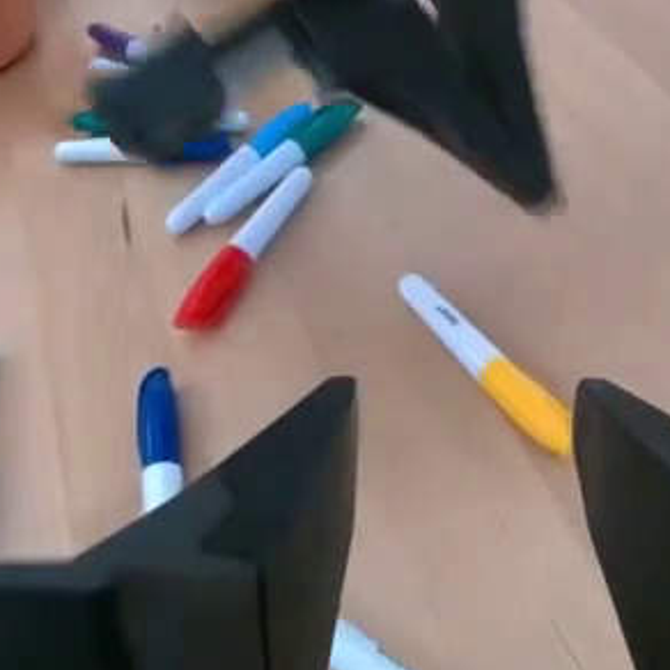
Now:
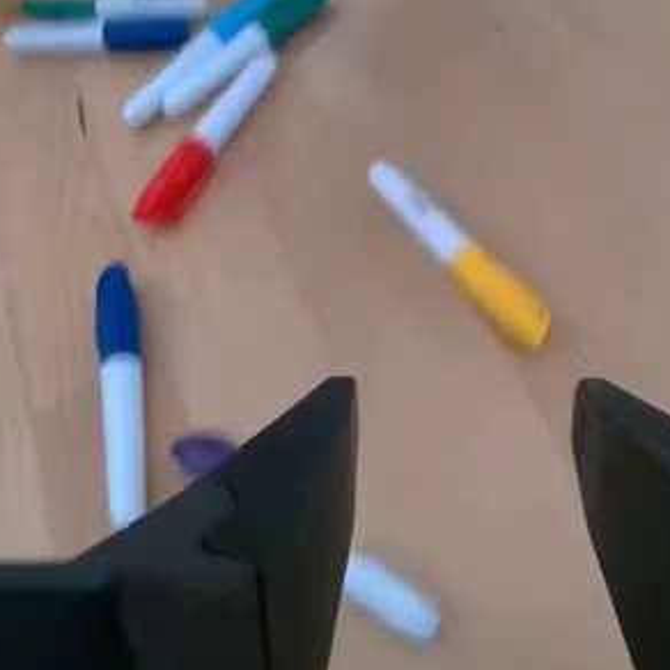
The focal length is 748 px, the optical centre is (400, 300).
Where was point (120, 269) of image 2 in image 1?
[162, 373]
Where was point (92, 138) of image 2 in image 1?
[136, 245]
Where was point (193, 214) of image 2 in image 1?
[232, 320]
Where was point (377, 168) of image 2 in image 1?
[407, 279]
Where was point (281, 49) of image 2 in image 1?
[315, 163]
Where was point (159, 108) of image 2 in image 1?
[200, 218]
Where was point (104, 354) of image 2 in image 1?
[145, 458]
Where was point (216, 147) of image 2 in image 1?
[254, 256]
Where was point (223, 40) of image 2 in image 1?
[261, 154]
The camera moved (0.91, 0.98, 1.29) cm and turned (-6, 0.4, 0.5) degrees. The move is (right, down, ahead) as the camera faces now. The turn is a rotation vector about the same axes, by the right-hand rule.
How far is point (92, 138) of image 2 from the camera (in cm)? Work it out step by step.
Match in image 1: (136, 245)
Lens distortion: small
Without the rotation = (136, 245) rotated by (6, -0.4, -0.5) degrees = (126, 167)
Shift in x = 126 - 92 = 34 px
Pixels from centre = 126 - 400 = -274 px
Depth = (focal length * move right - pixels from centre * move ahead) / shift = (748 * 0.91 - (-274) * 1.29) / 34 = (680.68 - (-353.46)) / 34 = 1034.14 / 34 = 30.4 cm
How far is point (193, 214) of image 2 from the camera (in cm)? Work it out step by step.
Match in image 1: (232, 320)
Lens distortion: small
Without the rotation = (232, 320) rotated by (6, -0.4, -0.5) degrees = (226, 243)
Shift in x = 226 - 193 = 33 px
Pixels from centre = 226 - 400 = -174 px
Depth = (focal length * move right - pixels from centre * move ahead) / shift = (748 * 0.91 - (-174) * 1.29) / 33 = (680.68 - (-224.46)) / 33 = 905.14 / 33 = 27.4 cm
